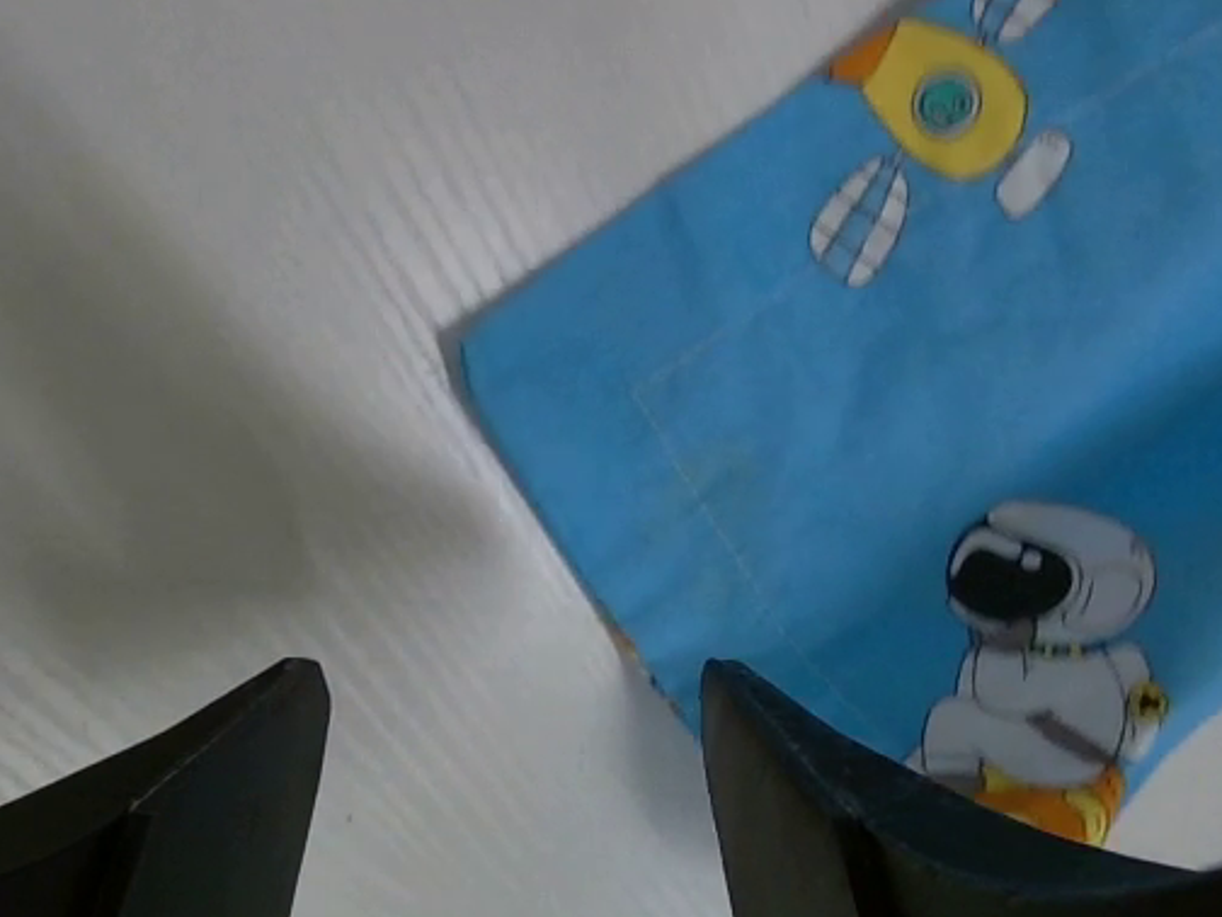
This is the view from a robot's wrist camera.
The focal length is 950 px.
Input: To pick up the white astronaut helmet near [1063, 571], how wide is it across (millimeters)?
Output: Approximately 28 millimeters
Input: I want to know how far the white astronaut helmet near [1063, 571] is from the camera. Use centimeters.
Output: Approximately 19.3 centimeters
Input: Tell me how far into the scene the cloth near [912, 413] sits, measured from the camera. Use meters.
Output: Approximately 0.184 meters
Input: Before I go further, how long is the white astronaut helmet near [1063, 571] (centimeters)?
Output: Approximately 4.1 centimeters
